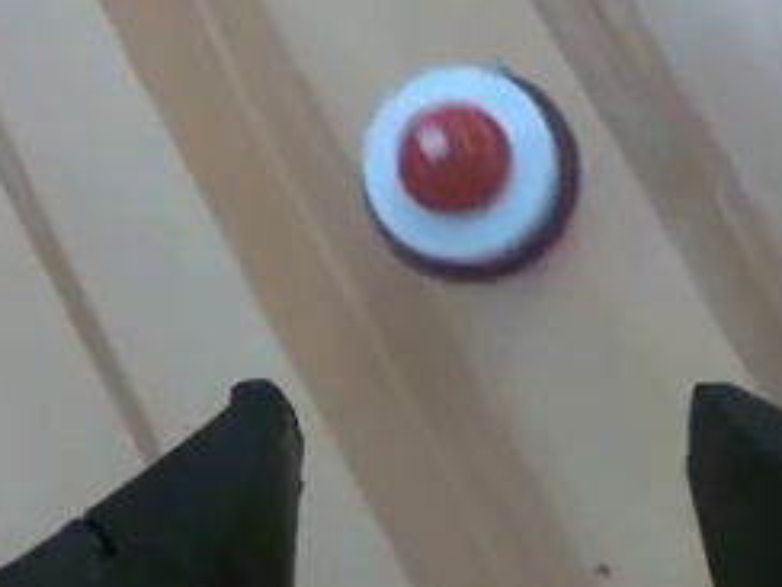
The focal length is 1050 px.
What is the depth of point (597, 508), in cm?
23.7
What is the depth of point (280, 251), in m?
0.249
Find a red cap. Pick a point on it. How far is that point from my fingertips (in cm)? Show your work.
Where the fingertips would meet: at (499, 422), depth ≈ 10.9 cm
Red cap: at (463, 168), depth ≈ 14.2 cm
Ahead = object depth - fingertip depth = 14.2 - 10.9 = 3.3 cm
Right of the fingertips ≈ -0.2 cm
Down from the fingertips ≈ -2.9 cm
Total distance = √(ahead² + right² + down²) = √(3.3² + (-0.2)² + (-2.9)²) = 4.4 cm
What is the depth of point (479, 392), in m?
0.242
